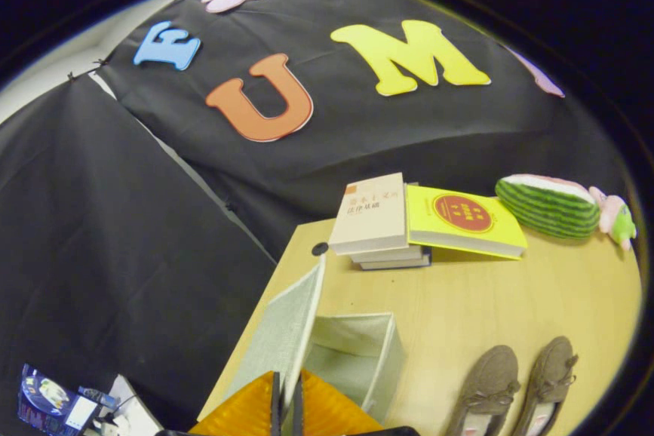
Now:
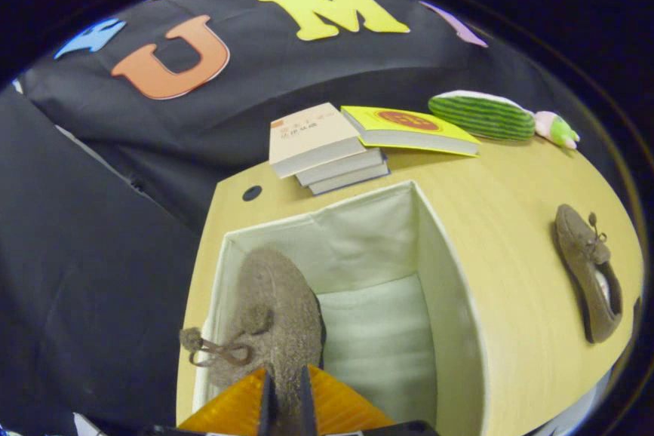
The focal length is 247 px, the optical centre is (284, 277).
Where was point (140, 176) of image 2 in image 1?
[234, 201]
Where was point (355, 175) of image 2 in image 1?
[397, 263]
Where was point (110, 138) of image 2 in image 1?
[209, 165]
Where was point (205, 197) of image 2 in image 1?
[286, 233]
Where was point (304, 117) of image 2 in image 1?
[373, 190]
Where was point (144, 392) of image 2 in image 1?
[187, 374]
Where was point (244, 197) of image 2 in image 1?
[313, 250]
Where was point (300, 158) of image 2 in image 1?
[352, 244]
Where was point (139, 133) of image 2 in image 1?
[236, 168]
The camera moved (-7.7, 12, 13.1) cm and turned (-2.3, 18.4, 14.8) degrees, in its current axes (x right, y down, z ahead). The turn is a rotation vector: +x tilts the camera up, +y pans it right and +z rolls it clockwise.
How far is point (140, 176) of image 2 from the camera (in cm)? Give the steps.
Match in image 1: (234, 201)
Lens distortion: too large to triangulate
Estimated depth ≈ 69.8 cm
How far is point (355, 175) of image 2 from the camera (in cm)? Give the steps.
Match in image 1: (397, 263)
Lens distortion: too large to triangulate
Estimated depth ≈ 42.0 cm
